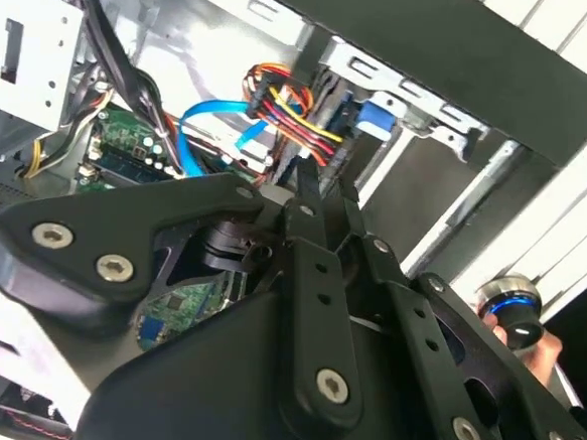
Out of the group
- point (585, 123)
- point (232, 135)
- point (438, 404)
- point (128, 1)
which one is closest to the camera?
point (438, 404)

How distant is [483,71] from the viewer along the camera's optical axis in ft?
0.532

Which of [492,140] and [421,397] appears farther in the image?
[492,140]

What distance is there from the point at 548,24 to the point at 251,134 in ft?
0.836

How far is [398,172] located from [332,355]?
0.294m

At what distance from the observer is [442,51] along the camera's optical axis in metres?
0.158

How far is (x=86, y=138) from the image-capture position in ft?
1.172

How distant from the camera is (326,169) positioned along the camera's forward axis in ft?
0.661

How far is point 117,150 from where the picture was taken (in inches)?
13.99

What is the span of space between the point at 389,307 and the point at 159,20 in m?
0.312

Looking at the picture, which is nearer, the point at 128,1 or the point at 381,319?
the point at 381,319

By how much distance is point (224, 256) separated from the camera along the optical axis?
0.108 m

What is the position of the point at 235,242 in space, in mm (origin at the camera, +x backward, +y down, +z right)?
(-109, 6, -16)

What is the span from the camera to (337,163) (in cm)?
20.2

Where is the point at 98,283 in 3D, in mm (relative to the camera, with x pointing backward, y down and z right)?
(-64, 10, -31)

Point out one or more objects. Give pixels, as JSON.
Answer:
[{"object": "light-blue cable", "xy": [208, 107]}]

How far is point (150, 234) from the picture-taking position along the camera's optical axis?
7.9 cm

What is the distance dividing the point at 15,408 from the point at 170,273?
33.8 centimetres
